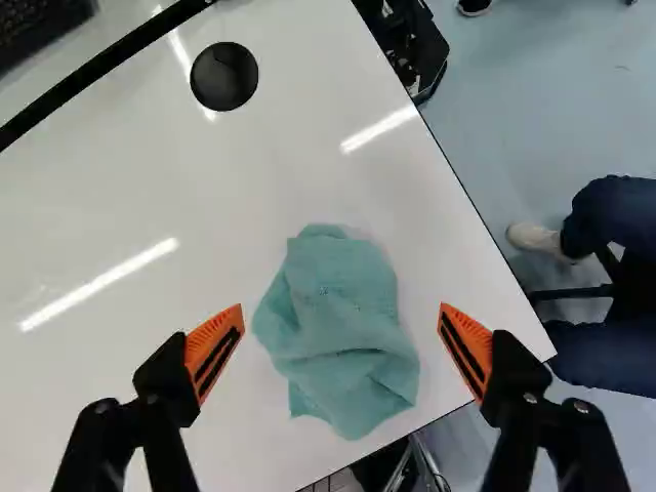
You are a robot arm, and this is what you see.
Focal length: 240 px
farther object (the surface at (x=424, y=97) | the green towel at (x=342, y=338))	the surface at (x=424, y=97)
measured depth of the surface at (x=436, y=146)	302 mm
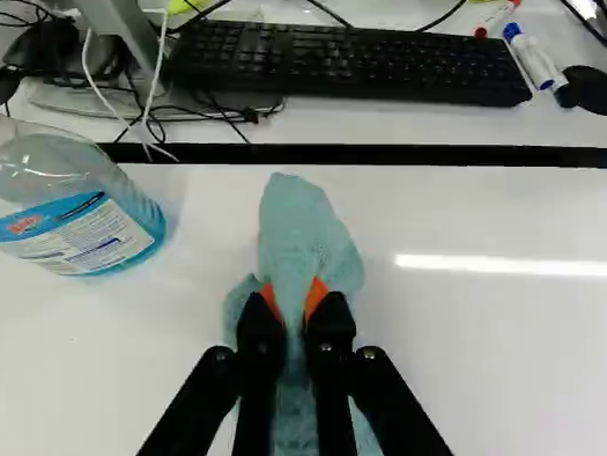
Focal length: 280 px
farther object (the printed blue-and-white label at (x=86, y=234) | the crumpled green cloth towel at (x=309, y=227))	the printed blue-and-white label
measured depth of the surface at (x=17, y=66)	338 mm
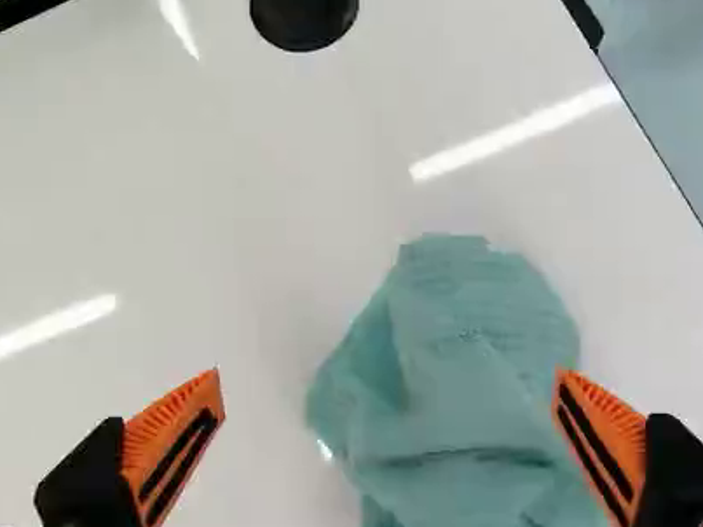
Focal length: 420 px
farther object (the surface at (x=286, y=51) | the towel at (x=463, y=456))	the surface at (x=286, y=51)
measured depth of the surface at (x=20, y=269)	332 mm
